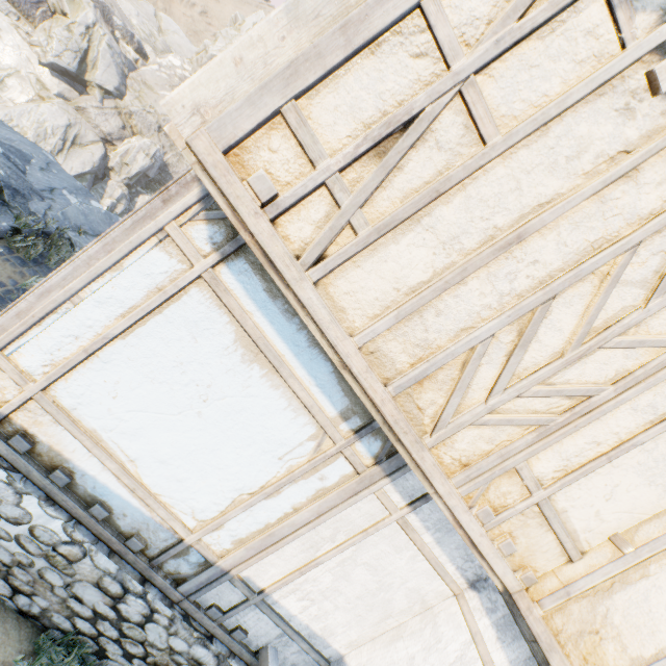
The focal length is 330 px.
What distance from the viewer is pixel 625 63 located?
1872mm

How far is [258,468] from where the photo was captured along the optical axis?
124 inches

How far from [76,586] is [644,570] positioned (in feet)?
16.1

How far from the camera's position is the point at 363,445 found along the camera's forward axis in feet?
10.4

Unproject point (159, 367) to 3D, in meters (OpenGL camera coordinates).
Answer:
(-1.47, -0.30, -2.83)

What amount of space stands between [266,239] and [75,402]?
232cm

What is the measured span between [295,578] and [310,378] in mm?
2262

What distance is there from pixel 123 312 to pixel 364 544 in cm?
323

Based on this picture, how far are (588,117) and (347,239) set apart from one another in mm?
1589

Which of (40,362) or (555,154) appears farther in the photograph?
(40,362)

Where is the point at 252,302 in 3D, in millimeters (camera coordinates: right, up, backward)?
(-661, 252, -2729)

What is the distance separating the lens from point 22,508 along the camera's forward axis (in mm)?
2898

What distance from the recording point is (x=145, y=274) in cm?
261

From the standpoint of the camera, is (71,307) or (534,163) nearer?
(534,163)

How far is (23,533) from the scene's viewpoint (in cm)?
294

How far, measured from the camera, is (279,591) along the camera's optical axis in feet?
11.8

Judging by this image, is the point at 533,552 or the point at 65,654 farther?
the point at 65,654

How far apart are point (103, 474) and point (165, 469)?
1.84 feet

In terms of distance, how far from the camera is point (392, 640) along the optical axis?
12.3 ft

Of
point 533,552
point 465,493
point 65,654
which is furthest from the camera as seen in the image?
point 65,654

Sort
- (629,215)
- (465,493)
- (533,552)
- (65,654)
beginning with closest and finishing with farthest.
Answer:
(629,215) < (465,493) < (533,552) < (65,654)

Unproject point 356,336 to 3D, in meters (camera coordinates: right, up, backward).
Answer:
(0.16, -0.02, -2.22)

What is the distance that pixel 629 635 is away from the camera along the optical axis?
2.38 m
